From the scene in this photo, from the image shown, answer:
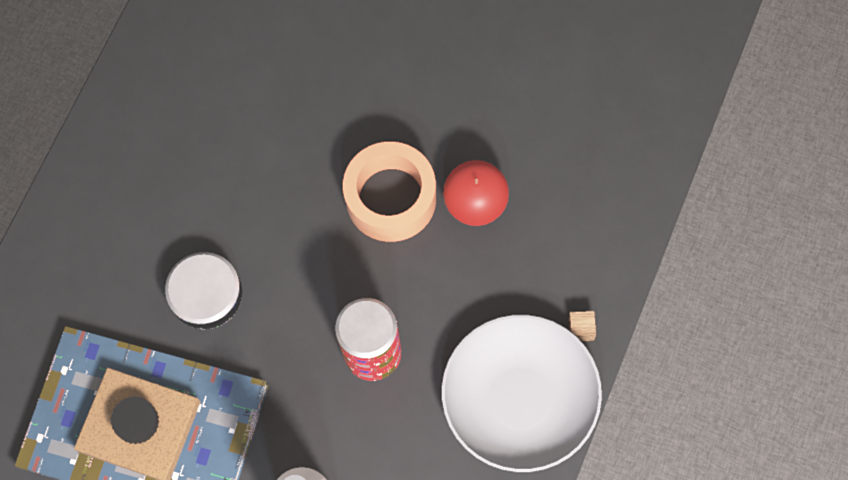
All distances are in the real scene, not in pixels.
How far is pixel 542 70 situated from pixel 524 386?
1.293ft

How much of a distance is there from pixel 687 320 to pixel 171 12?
3.882 ft

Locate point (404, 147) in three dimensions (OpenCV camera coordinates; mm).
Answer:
(-23, -108, 1718)

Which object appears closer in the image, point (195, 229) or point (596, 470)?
point (195, 229)

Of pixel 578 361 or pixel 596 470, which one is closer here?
pixel 578 361

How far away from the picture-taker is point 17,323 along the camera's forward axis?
1.715m

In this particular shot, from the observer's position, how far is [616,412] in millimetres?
2565

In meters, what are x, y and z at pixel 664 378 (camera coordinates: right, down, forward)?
(0.422, 0.243, 2.581)

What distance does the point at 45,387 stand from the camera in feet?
5.477

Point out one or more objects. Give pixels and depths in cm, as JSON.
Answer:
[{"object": "box", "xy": [147, 453], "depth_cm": 162.0}]

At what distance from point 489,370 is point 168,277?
1.260 ft

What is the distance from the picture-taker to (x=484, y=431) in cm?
165.3

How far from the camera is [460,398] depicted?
5.437 feet

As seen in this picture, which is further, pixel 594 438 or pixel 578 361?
pixel 594 438

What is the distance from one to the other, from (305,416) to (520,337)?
0.855 feet

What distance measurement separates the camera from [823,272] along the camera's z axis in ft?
8.634

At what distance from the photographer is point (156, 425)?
63.71 inches

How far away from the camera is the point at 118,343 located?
1683 mm
